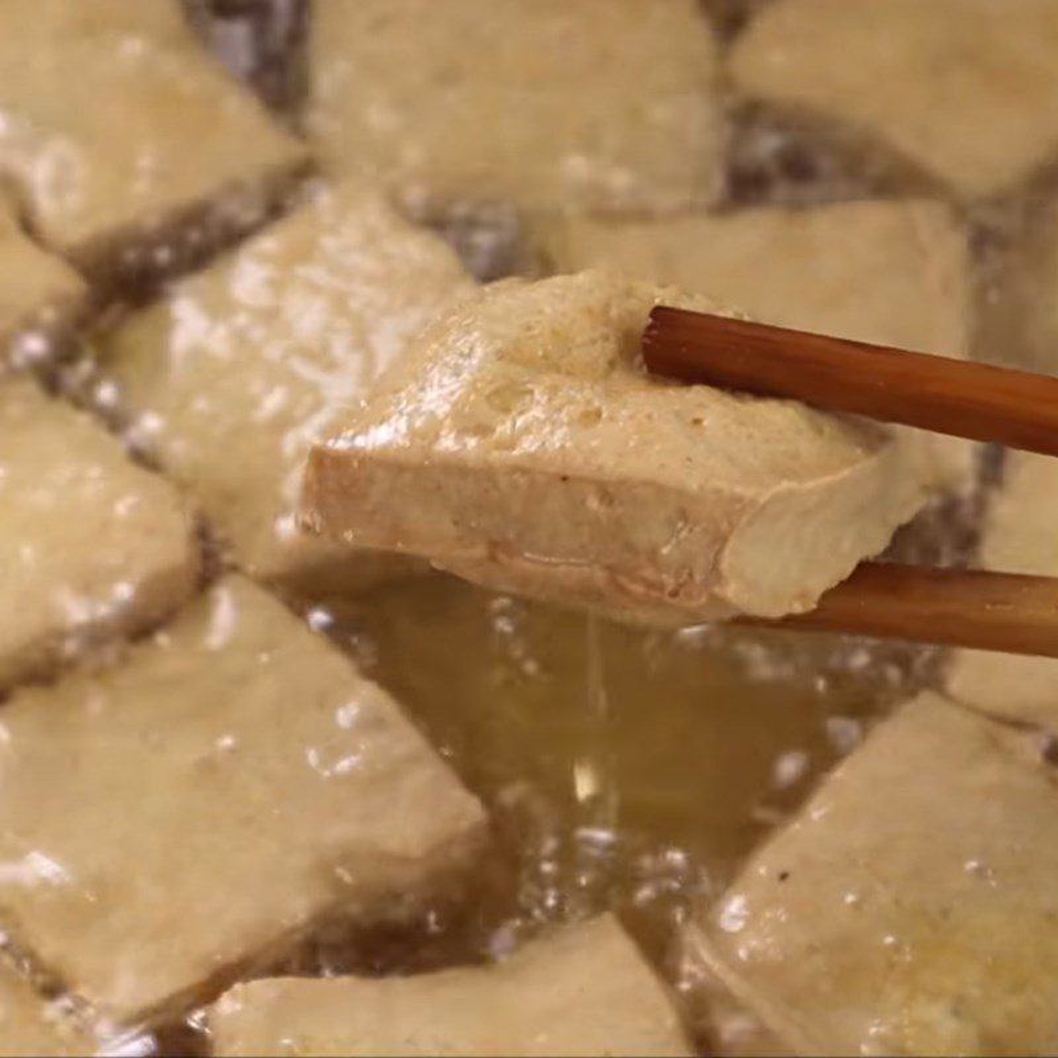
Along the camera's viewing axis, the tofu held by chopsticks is 21.2 cm out.
